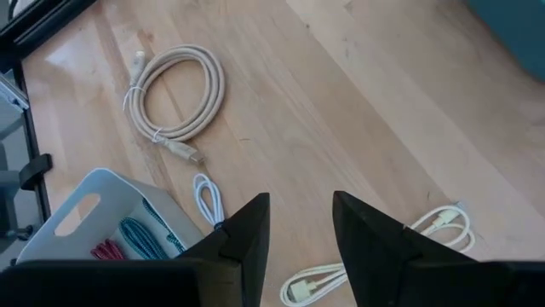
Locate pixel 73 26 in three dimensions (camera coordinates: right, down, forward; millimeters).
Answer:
(-347, -223, 471)

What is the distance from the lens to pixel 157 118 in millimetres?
360

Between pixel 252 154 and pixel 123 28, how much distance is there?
316 millimetres

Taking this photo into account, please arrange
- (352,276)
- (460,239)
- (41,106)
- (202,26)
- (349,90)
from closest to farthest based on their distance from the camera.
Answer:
1. (352,276)
2. (460,239)
3. (349,90)
4. (202,26)
5. (41,106)

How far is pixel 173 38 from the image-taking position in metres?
0.389

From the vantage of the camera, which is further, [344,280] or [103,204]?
[103,204]

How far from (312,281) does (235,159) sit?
0.150m

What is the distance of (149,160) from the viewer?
1.137 feet

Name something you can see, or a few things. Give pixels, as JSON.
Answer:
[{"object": "grey tray", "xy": [81, 214]}, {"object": "small white cable", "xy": [206, 196]}, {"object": "beige coiled cable", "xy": [174, 95]}]

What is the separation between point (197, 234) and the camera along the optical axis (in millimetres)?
292

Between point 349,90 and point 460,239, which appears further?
point 349,90

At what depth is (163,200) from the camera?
305mm

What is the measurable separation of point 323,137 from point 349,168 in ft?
0.138

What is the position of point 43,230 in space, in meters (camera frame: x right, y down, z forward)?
(-0.224, 0.073, 0.264)

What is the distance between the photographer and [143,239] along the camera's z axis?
0.997 feet

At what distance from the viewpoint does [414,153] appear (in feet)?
0.839

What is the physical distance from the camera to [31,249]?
0.263m

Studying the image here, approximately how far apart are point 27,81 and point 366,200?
0.582 meters
